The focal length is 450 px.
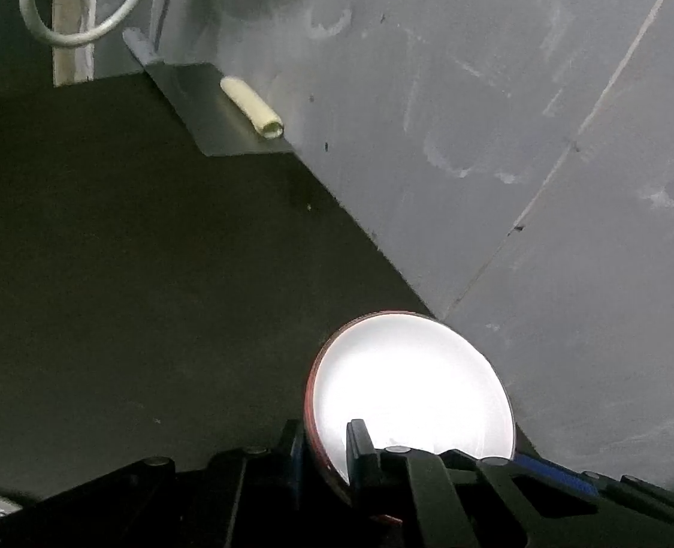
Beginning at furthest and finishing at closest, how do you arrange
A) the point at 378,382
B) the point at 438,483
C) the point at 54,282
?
the point at 54,282
the point at 378,382
the point at 438,483

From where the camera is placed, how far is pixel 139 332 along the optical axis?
0.217 metres

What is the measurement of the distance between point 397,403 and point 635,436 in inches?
5.71

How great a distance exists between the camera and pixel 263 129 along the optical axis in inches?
14.47

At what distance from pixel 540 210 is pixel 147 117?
321mm

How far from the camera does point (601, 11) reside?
156mm

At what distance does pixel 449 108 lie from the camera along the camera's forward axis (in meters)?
0.247

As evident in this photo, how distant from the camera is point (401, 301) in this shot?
0.958 feet

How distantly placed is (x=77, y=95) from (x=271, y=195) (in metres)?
0.231

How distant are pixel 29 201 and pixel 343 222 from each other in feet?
0.749

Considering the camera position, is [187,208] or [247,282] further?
[187,208]

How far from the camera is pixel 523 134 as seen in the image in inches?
8.44

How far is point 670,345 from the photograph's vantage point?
0.172 meters

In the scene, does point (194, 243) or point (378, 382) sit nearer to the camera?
point (378, 382)

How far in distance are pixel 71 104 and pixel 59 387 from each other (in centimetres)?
28.8

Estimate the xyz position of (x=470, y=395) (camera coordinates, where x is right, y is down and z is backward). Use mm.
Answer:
(57, 51, -179)

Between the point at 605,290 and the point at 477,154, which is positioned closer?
the point at 605,290

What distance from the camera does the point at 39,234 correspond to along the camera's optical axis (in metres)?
0.236

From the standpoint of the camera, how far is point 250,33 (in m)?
0.383

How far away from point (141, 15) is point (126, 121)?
333mm

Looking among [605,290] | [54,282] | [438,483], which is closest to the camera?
[438,483]

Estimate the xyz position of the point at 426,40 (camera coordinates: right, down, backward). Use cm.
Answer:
(5.5, -14.4, -24.3)

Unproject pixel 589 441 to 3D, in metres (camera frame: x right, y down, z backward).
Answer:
(0.150, 0.094, -0.218)
